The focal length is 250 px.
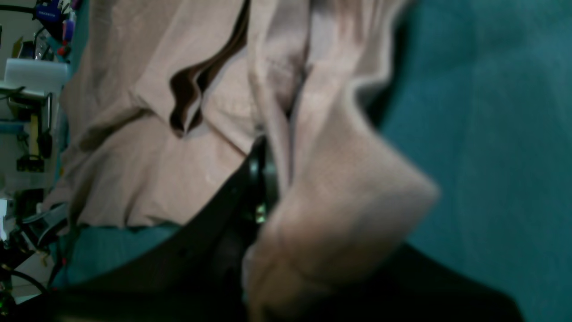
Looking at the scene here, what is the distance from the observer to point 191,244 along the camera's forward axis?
2.37 inches

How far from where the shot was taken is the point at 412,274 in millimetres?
55

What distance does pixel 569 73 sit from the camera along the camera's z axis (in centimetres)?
6.4

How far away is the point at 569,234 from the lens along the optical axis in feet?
0.212

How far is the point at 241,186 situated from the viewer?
0.278 ft

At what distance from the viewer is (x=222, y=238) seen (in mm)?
63

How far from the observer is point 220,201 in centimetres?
7.8

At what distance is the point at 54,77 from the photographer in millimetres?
601

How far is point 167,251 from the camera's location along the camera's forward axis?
0.189ft
